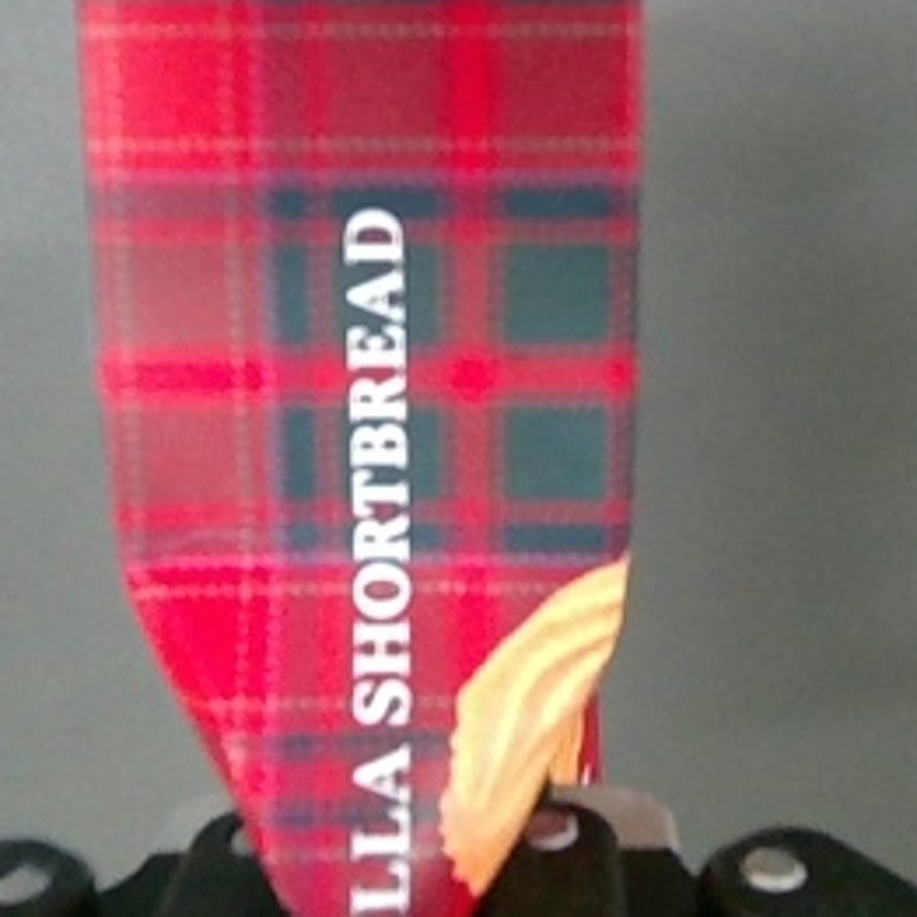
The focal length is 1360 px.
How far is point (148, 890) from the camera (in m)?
0.115
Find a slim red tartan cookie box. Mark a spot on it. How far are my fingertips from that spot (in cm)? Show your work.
Where the fingertips would meet: pixel (423, 712), depth ≈ 16.3 cm
Slim red tartan cookie box: pixel (362, 85), depth ≈ 9.6 cm
Forward = object depth - fingertip depth = 9.6 - 16.3 = -6.7 cm
Right of the fingertips ≈ 0.1 cm
Down from the fingertips ≈ -6.6 cm
Straight-line distance = sqrt(forward^2 + right^2 + down^2) = sqrt((-6.7)^2 + 0.1^2 + (-6.6)^2) = 9.4 cm
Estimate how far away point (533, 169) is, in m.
0.098
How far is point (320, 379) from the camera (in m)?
0.100
